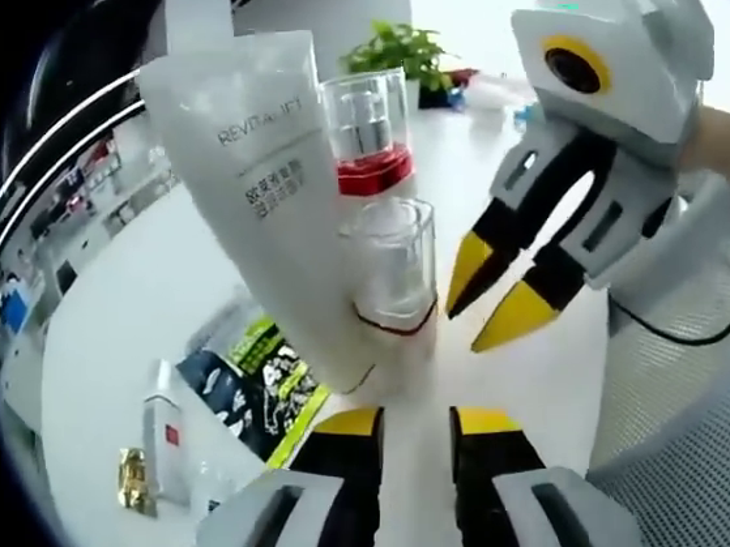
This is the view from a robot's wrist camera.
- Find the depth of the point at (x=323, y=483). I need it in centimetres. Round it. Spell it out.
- Five centimetres
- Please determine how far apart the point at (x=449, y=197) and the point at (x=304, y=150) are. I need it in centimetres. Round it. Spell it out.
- Twenty-nine centimetres
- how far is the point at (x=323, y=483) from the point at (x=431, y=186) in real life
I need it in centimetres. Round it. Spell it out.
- Thirty-seven centimetres
